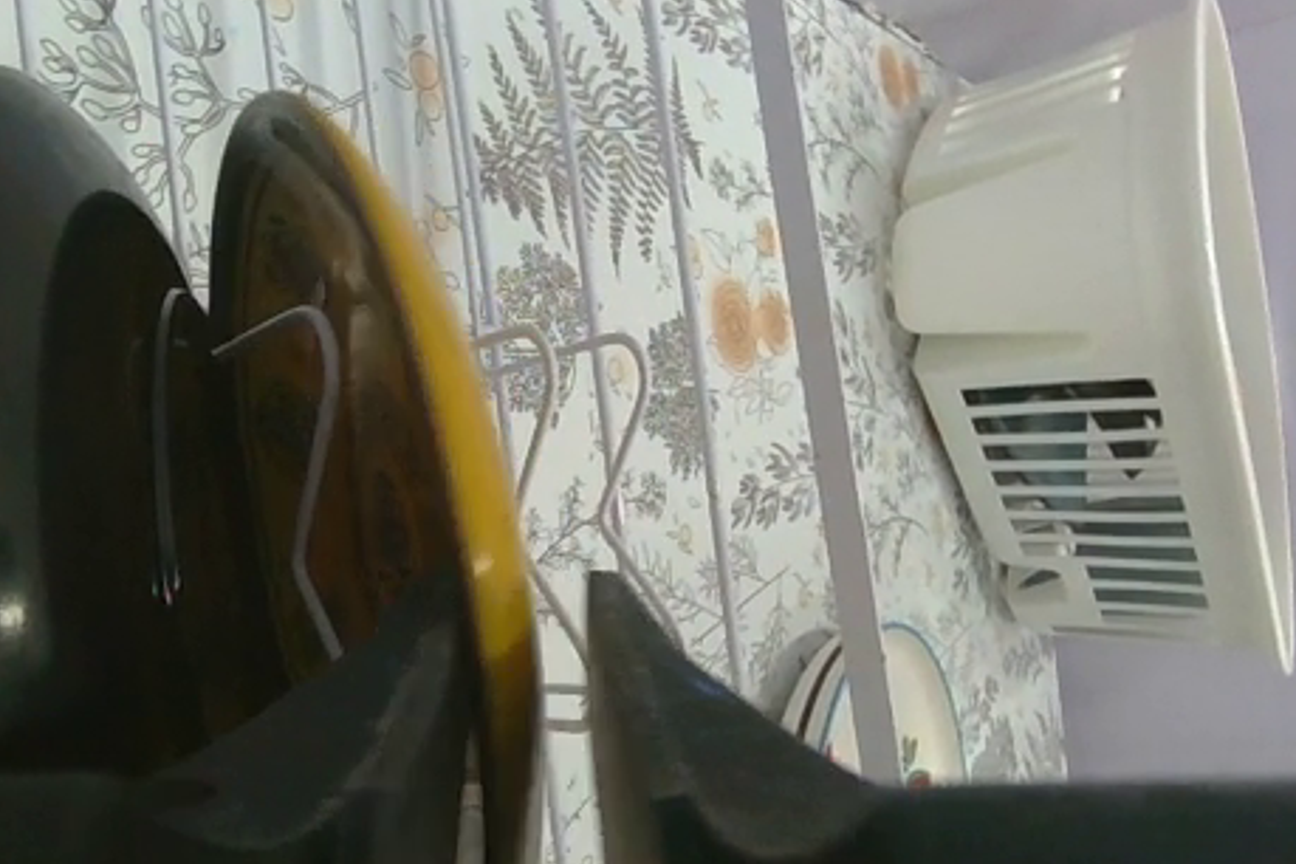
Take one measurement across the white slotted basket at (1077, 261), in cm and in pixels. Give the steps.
Actual span ~ 35.0 cm
Edges: (1047, 65), (1128, 633)
Span in the image = sqrt((1128 - 1047)**2 + (633 - 65)**2) = 574 px
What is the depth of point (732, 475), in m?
0.452
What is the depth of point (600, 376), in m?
0.374
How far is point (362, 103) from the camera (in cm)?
29.7
